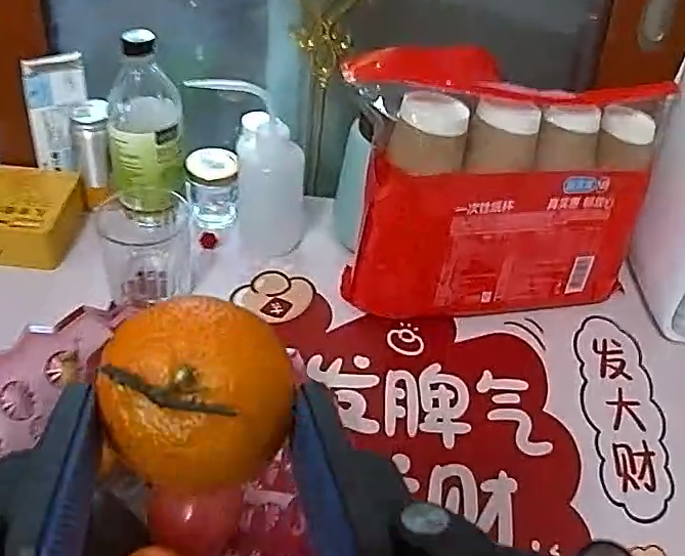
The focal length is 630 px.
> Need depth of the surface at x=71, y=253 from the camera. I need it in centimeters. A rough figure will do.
The surface at x=71, y=253 sits about 58cm away.
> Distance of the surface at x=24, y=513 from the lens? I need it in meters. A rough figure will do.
Around 0.07m.
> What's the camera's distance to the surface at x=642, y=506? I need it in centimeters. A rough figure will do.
It's about 45cm away.
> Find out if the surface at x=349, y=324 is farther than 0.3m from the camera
Yes
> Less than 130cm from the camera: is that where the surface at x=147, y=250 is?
Yes
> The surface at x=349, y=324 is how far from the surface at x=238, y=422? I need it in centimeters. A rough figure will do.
Estimated: 46cm.
